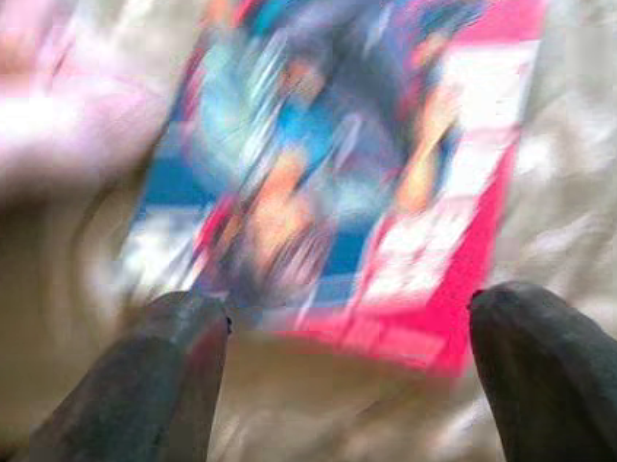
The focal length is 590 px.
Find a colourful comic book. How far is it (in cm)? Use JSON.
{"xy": [334, 159], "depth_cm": 25.1}
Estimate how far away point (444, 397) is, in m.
0.258
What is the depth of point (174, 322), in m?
0.079
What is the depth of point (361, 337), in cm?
24.3
